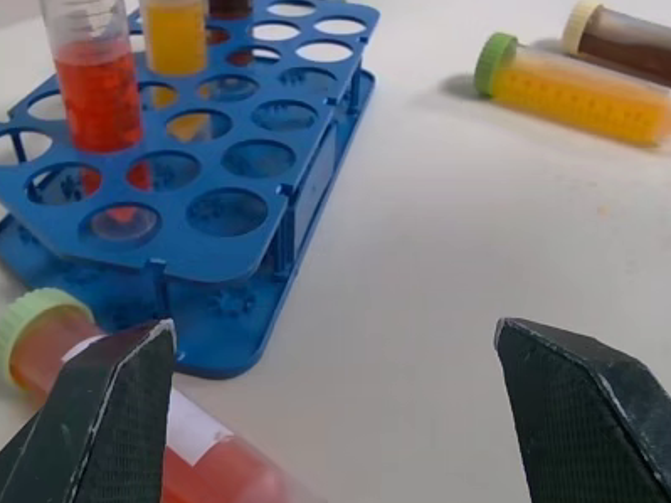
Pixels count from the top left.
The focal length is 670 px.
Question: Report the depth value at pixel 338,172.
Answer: 32.5 centimetres

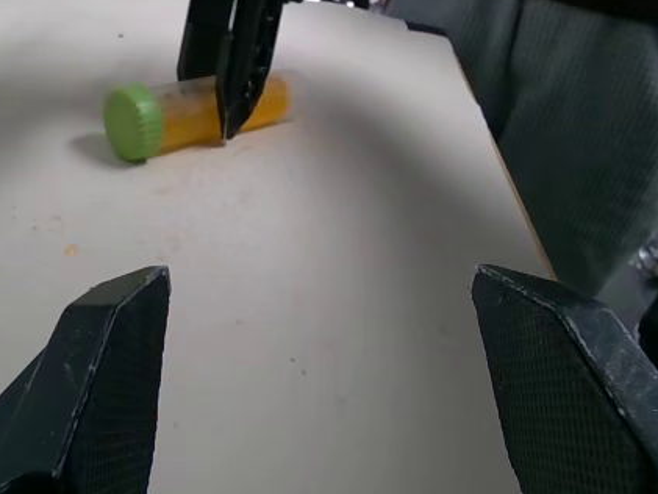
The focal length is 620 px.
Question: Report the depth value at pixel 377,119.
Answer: 38.0 centimetres

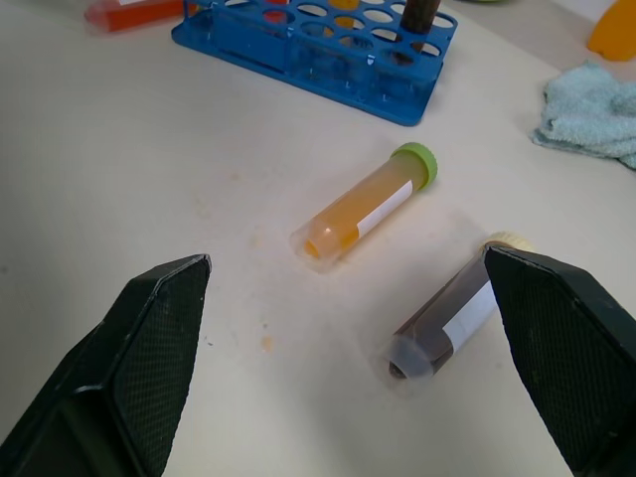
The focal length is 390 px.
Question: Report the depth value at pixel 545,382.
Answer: 7.5 centimetres

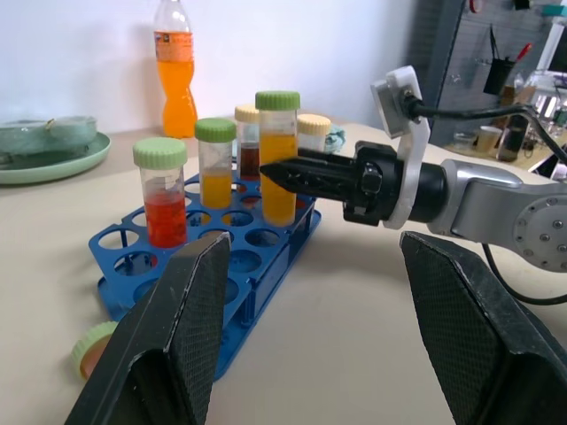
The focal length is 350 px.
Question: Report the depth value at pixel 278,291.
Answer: 28.6 centimetres

